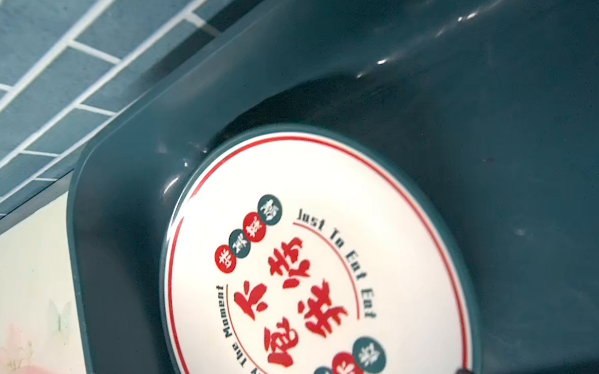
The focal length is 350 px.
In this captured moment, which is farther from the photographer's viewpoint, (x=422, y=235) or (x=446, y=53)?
(x=446, y=53)

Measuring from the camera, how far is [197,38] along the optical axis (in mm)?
243

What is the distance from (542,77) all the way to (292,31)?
12.0 cm

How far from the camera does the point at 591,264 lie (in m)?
0.163

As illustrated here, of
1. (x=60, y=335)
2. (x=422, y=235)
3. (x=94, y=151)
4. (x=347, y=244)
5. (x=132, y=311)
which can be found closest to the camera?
(x=422, y=235)

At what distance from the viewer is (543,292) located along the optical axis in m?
0.170

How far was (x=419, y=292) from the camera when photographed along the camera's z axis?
0.160m

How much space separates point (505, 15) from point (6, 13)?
0.256 metres

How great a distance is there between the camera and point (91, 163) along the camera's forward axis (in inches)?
8.35

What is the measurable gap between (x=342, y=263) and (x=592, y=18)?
0.506 ft

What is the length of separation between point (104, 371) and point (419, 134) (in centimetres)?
23.1

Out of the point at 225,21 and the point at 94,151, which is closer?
the point at 94,151

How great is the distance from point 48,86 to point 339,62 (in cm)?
20.7

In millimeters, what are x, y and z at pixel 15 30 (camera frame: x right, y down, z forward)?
(-162, -83, 186)

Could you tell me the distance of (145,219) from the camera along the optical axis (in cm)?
25.4

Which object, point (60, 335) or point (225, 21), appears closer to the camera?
point (225, 21)

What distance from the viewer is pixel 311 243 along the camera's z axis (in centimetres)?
19.8

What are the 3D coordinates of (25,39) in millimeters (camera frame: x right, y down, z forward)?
(-162, -82, 194)

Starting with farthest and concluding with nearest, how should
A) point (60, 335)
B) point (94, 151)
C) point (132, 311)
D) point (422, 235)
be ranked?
point (60, 335) > point (132, 311) > point (94, 151) > point (422, 235)

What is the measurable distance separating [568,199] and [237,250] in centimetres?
17.7

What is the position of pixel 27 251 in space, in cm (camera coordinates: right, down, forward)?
(-31.0, 6.9, 36.9)

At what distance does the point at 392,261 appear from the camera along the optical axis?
0.169 m

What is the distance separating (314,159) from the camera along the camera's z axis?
0.626 ft
